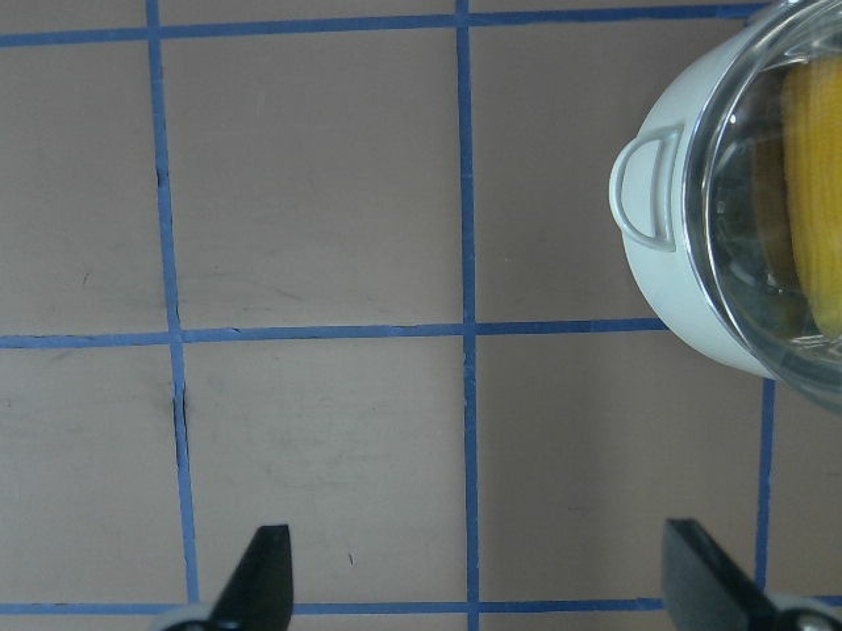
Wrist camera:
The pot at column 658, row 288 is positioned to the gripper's right.
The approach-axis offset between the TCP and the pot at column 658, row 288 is 26.9 cm.
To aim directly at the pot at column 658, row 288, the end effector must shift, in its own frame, up.
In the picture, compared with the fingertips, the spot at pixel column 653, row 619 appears lower.
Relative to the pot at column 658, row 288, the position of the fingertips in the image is lower.
